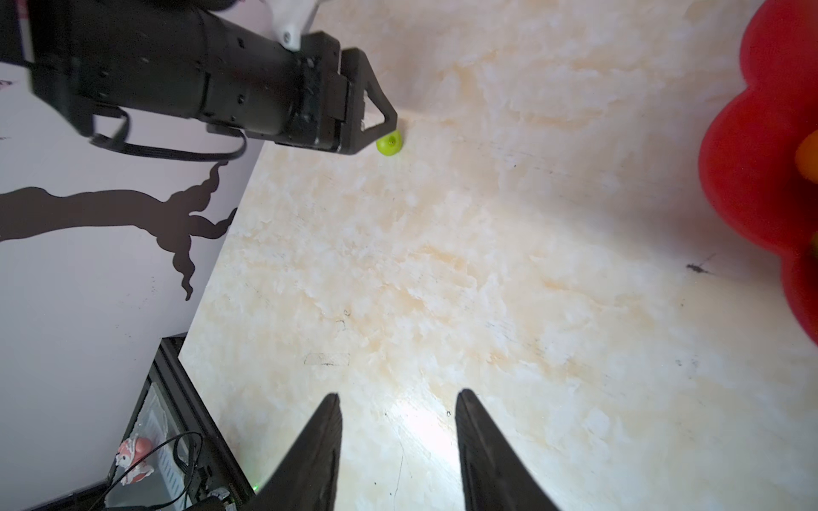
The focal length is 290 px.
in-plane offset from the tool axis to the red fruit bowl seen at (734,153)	right: 190 millimeters and up: 57 millimeters
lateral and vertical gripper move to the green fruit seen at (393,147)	left: 2 millimeters and up: 33 millimeters
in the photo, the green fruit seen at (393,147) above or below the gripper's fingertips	above
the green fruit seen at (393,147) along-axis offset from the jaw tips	263 millimeters
